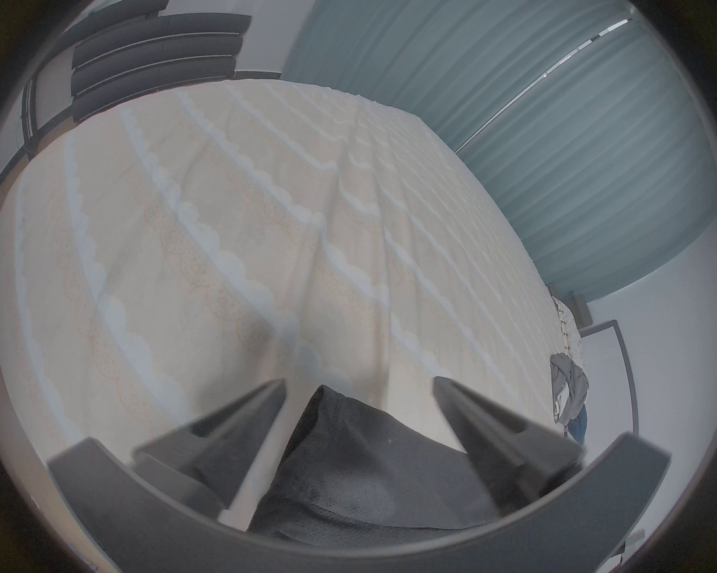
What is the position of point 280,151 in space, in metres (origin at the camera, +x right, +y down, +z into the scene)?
(-0.087, -0.152, 0.183)

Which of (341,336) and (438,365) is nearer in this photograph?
(341,336)

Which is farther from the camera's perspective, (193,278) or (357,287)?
(357,287)

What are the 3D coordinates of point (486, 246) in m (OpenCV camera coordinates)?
(0.305, -0.094, 0.405)

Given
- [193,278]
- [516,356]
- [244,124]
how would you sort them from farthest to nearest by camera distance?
[516,356] > [244,124] > [193,278]

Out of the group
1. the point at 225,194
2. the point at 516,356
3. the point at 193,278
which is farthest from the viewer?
the point at 516,356

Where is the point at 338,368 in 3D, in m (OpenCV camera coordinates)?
(-0.013, 0.056, 0.126)

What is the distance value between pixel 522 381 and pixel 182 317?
1.612 ft

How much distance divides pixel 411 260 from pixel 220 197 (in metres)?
0.198

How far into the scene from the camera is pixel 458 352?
7.96 inches

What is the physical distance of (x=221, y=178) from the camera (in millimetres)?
133

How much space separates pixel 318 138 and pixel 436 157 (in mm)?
478

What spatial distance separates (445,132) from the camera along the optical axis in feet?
3.186

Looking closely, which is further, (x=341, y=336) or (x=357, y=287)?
(x=357, y=287)

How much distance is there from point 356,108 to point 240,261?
1.584 ft

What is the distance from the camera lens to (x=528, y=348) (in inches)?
14.04

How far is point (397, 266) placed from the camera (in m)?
0.199

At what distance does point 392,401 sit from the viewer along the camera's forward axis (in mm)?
137

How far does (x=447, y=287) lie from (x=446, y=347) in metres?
0.081

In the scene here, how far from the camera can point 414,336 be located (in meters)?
0.174

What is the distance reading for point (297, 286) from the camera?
133 millimetres

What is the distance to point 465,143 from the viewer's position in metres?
0.950

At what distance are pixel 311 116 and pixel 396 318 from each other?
33.9cm
